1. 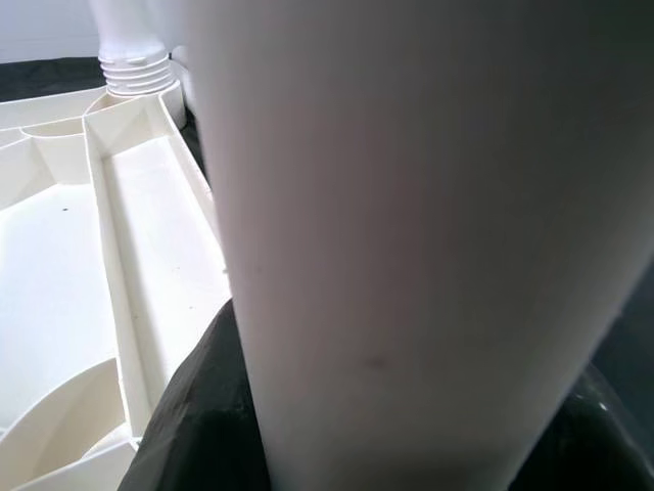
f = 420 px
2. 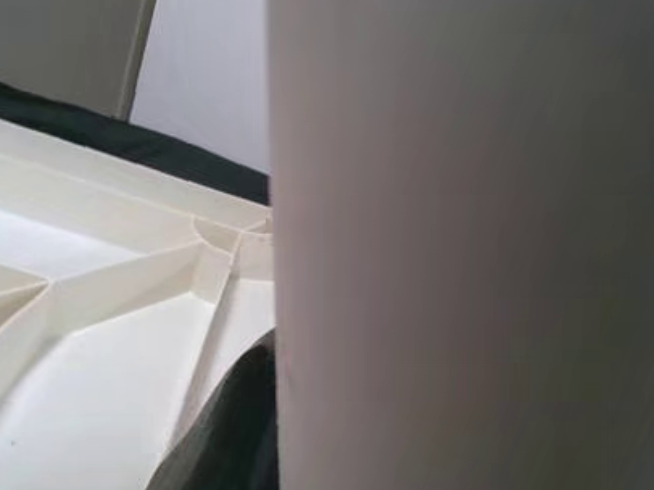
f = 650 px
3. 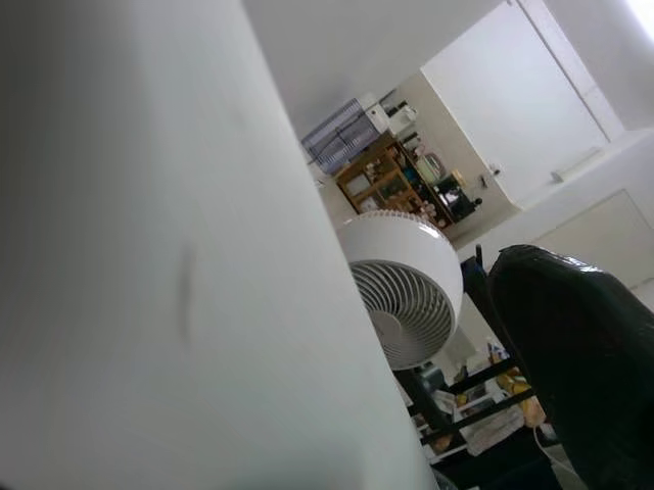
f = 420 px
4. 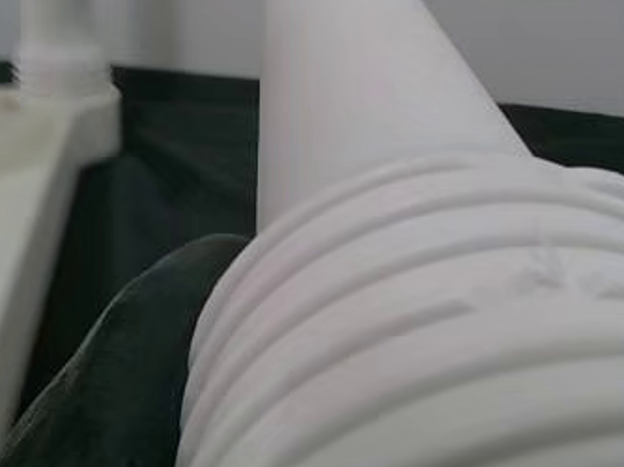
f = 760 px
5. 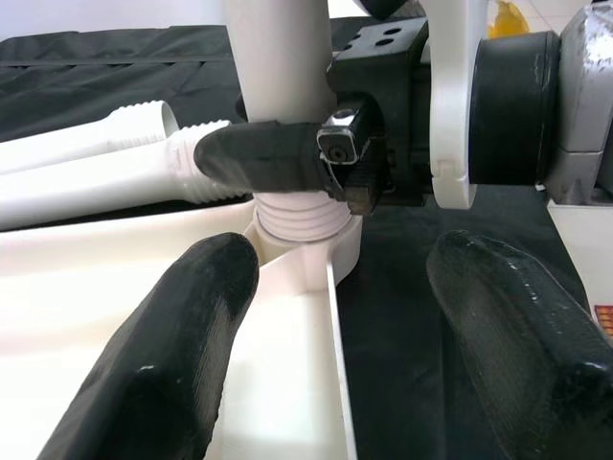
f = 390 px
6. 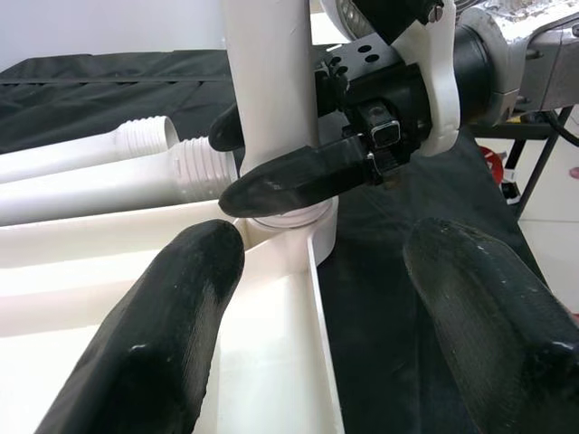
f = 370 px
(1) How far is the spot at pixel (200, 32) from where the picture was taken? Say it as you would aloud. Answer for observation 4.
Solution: Fifty-six centimetres
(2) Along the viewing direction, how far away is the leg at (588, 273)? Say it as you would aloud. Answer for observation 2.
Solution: Four centimetres
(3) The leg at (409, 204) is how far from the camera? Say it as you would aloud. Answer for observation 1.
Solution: Five centimetres
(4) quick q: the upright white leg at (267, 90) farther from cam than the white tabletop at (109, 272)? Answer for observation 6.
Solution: No
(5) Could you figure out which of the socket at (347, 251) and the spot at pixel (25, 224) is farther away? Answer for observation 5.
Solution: The spot at pixel (25, 224)
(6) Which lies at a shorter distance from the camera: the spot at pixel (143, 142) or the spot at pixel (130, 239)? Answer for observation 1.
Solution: The spot at pixel (130, 239)
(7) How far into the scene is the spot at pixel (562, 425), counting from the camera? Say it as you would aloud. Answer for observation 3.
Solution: Seven centimetres
